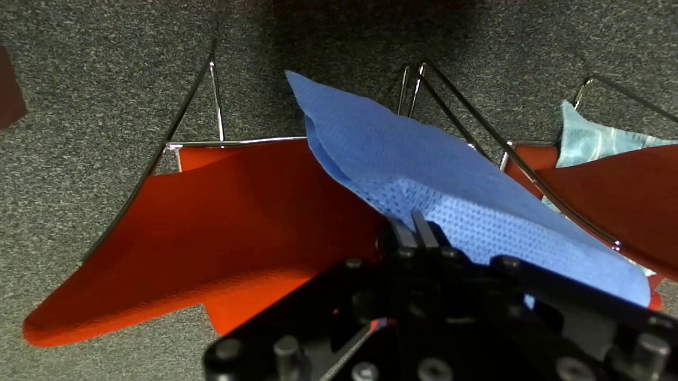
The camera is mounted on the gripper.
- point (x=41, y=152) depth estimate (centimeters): 92.6
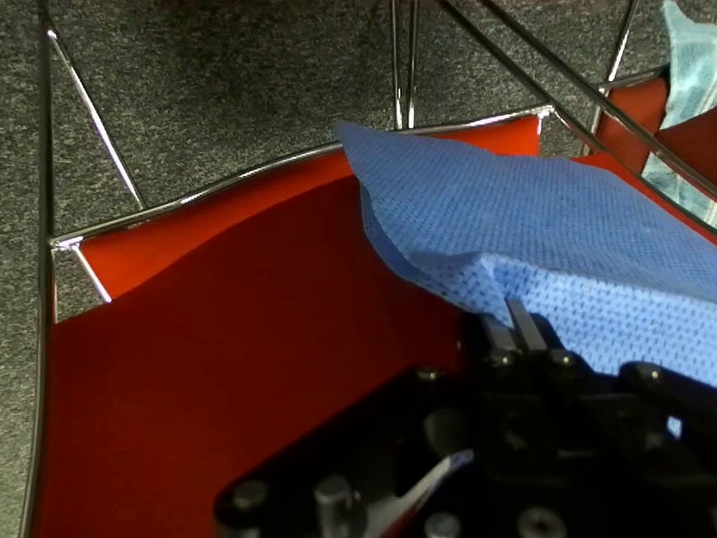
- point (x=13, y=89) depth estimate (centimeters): 71.0
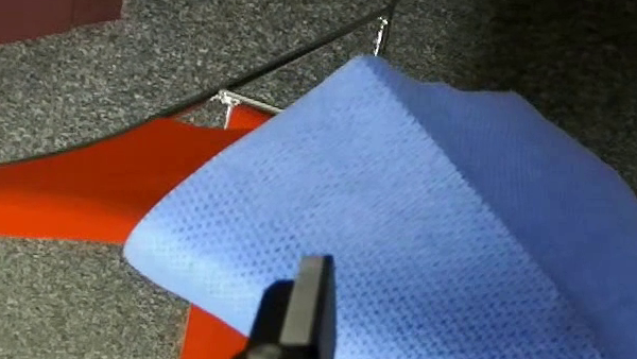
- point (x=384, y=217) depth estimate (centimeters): 26.5
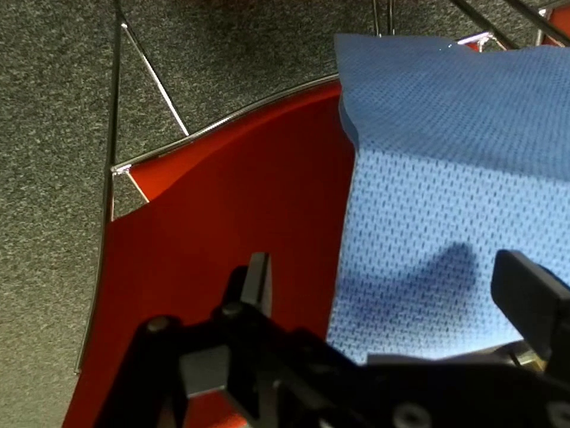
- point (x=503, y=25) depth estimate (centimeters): 89.3
